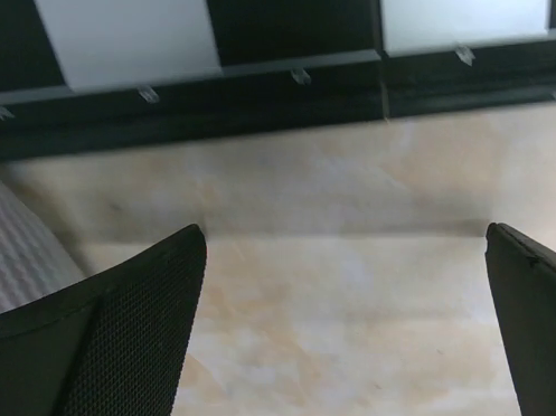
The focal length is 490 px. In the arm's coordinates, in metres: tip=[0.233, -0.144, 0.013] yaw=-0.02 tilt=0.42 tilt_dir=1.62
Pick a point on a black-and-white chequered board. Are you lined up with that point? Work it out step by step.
Black-and-white chequered board: at (33, 3)
Where the gripper would land: (346, 229)
Gap right in the image: about -0.070 m
Gap up in the image: about 0.071 m
Image right, in the arm's axes = (cos(yaw), sin(yaw)) = (cos(-0.02), sin(-0.02)) = (1.000, -0.020)
Image up, in the arm's axes = (-sin(yaw), cos(yaw)) = (0.020, 1.000)
Move = gap right * image right + gap up * image up = -0.070 * (1.000, -0.020) + 0.071 * (0.020, 1.000) = (-0.069, 0.072) m
New position = tip + move = (0.233, -0.144) + (-0.069, 0.072) = (0.164, -0.072) m
Distance to move = sqrt((-0.069)^2 + 0.072^2) = 0.100 m
Lined up (within 0.02 m)? 0.100 >= 0.02, so no
